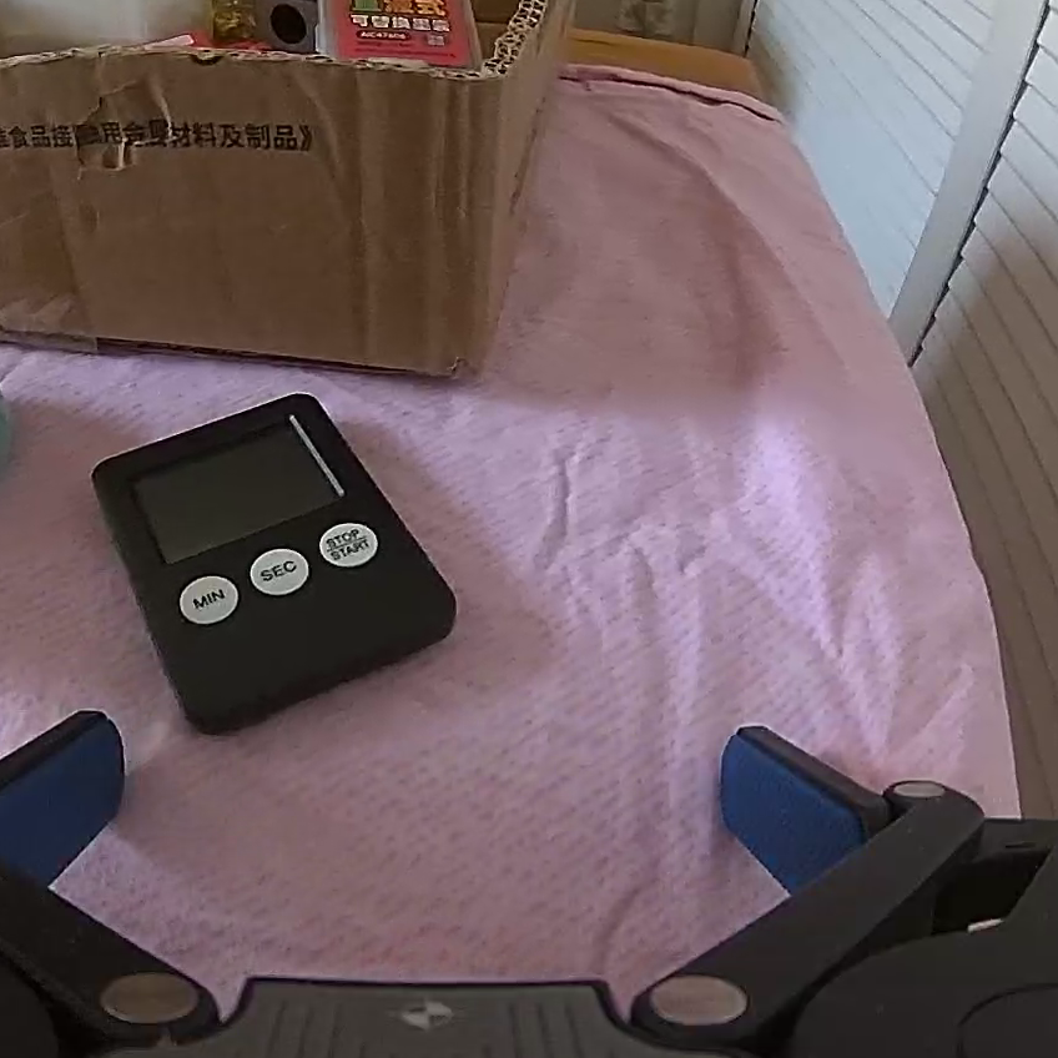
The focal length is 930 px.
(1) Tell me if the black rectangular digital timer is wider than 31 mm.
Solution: Yes
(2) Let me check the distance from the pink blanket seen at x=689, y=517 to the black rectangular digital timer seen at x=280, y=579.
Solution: 84 mm
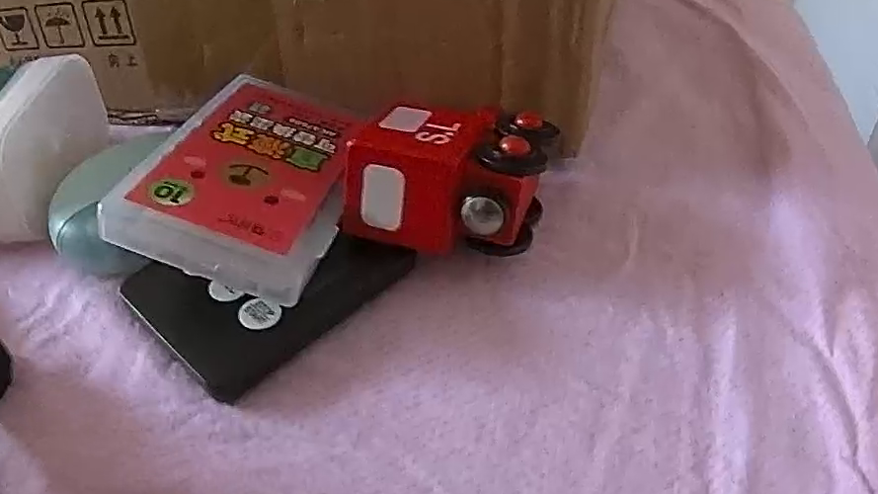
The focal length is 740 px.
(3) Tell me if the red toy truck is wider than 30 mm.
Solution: Yes
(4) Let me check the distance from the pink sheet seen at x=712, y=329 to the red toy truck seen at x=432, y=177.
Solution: 83 mm
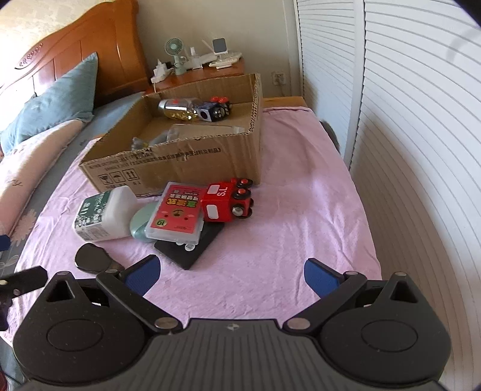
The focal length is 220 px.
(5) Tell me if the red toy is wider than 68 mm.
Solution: No
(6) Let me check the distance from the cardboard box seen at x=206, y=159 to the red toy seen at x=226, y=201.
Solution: 56 mm
